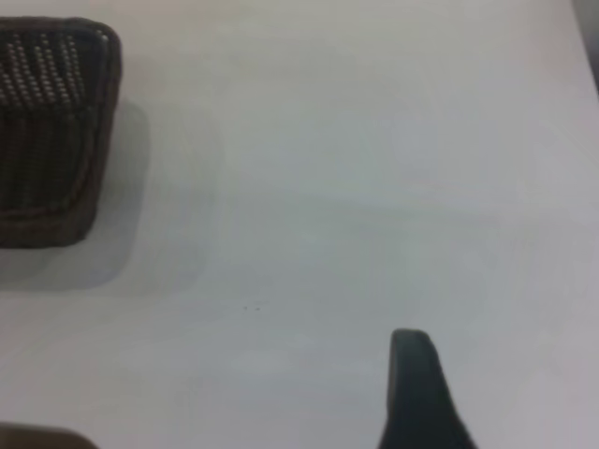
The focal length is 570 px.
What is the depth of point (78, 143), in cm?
52.0
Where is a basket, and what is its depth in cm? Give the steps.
Pixel: (59, 63)
Endpoints: (60, 20), (60, 245)
Size in the image = 245 − 20 = 225 px
Real size ≈ 18.1 cm
Distance from the camera = focal length × real size ÷ size in the image = 570 × 18.1 ÷ 225 = 45.9 cm
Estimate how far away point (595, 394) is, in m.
0.43
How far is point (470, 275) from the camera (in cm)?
47.5
